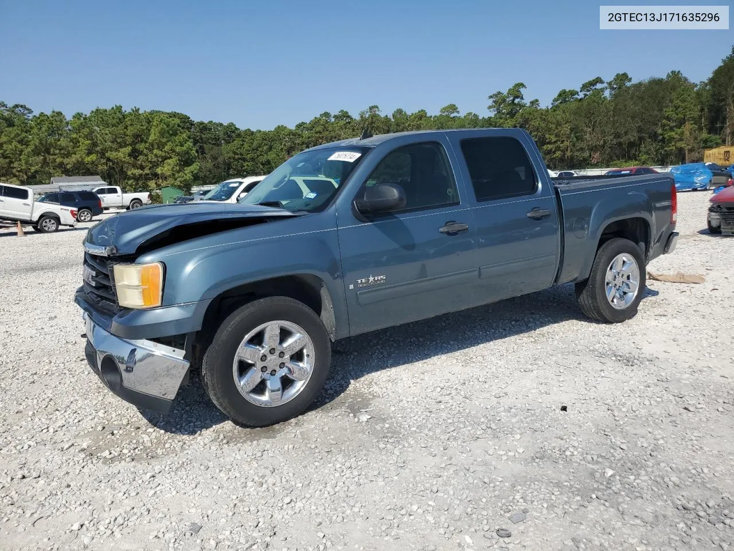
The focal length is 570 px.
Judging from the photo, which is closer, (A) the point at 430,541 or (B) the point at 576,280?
(A) the point at 430,541

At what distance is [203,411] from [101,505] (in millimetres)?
1206

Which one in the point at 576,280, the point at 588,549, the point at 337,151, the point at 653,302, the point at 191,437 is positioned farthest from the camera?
the point at 653,302

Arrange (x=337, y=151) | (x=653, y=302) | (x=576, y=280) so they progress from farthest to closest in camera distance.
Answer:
(x=653, y=302)
(x=576, y=280)
(x=337, y=151)

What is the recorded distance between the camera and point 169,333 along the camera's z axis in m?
3.45

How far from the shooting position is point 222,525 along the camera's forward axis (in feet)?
9.34

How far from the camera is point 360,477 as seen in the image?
127 inches

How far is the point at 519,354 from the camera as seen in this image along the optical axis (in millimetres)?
5105

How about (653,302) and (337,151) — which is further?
(653,302)

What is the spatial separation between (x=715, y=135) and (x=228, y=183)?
2699 inches

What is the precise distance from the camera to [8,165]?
161ft

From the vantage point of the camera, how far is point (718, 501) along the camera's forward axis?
286 centimetres

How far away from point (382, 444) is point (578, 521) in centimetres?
126

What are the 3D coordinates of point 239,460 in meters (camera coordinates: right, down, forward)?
(-0.78, 1.13, 3.48)

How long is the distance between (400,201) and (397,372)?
5.09 feet

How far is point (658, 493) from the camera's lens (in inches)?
116

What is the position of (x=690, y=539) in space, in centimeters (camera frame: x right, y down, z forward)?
(148, 120, 258)

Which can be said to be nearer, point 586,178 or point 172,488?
point 172,488

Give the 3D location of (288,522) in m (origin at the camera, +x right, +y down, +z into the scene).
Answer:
(-0.39, 1.25, 2.86)

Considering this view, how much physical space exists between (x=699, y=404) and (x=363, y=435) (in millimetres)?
2376

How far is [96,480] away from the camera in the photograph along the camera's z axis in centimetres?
331

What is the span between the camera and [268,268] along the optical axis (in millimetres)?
3709

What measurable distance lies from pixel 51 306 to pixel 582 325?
696 centimetres
